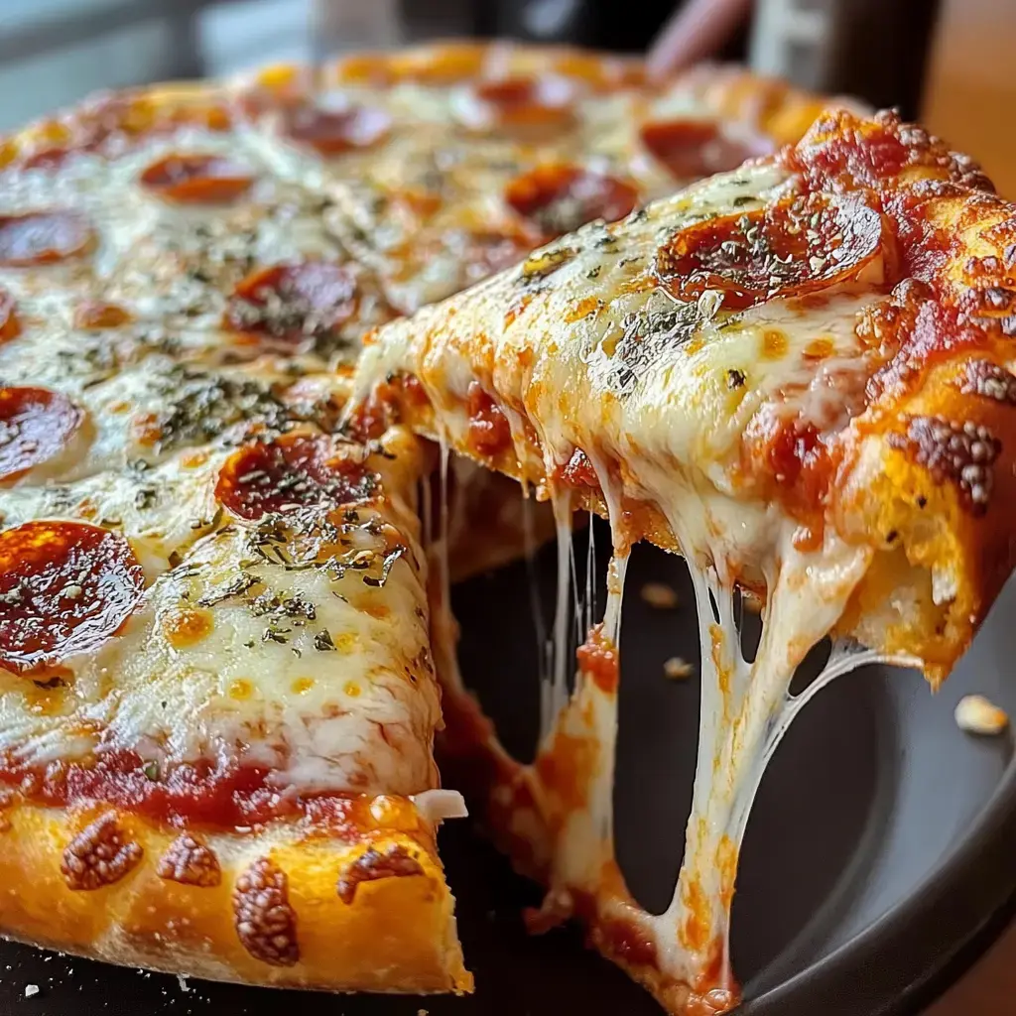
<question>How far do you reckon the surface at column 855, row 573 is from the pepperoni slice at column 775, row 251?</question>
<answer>About 0.067 metres, straight-line.</answer>
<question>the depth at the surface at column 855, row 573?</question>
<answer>About 0.283 metres.</answer>
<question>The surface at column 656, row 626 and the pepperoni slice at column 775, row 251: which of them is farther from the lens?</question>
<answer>That would be the surface at column 656, row 626.</answer>
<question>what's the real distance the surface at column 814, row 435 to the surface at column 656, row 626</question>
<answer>The distance is about 0.124 metres.</answer>
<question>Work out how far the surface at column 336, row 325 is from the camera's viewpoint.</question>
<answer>Looks like 0.423 metres.</answer>
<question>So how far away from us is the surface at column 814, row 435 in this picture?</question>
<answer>The camera is 0.288 metres from the surface at column 814, row 435.</answer>
